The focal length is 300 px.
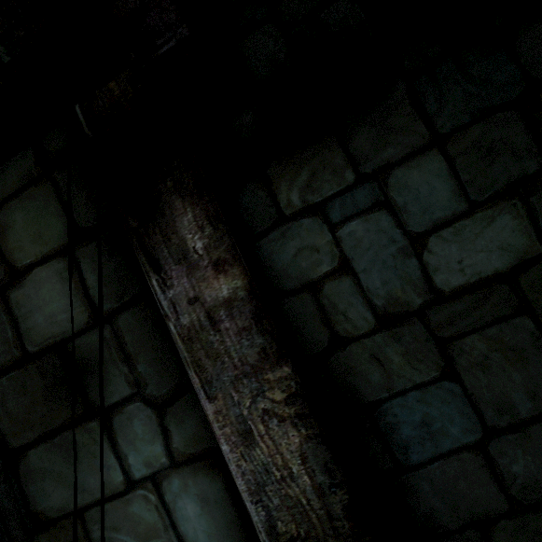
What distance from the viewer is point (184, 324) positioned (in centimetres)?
102

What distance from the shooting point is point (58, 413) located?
1.13 m

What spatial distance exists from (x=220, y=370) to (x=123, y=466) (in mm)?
528

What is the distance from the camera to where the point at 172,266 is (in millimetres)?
1032

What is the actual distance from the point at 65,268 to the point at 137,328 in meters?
0.37

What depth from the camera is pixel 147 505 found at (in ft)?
3.39

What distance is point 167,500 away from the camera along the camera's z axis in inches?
40.4

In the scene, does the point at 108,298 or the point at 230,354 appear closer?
the point at 230,354

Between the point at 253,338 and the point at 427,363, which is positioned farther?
the point at 427,363

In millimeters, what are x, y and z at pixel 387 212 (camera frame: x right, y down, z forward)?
(560, -280, 1431)

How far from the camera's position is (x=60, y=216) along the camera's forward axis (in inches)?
46.0

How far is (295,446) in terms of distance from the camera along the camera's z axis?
92 cm

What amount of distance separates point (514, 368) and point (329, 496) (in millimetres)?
1013

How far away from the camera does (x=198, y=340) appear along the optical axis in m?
1.00

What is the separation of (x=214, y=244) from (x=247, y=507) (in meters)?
0.86

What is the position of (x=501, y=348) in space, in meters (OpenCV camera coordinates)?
(1.03, 0.35, 1.30)

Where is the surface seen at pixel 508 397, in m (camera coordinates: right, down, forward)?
(1.06, 0.56, 1.28)

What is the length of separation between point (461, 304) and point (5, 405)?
1958mm

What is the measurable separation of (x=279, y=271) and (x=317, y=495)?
0.94m

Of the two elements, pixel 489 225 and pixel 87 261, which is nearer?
pixel 87 261

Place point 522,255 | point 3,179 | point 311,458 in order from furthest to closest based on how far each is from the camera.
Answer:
1. point 522,255
2. point 3,179
3. point 311,458

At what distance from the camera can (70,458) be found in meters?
1.12

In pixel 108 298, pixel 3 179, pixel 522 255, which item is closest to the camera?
pixel 108 298
